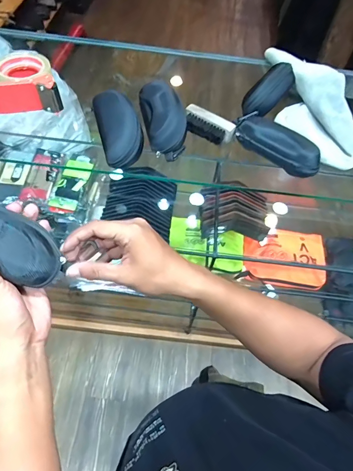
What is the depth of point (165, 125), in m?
0.521
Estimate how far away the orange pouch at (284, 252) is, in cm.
112.9
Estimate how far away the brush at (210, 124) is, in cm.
56.7
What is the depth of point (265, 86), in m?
0.572
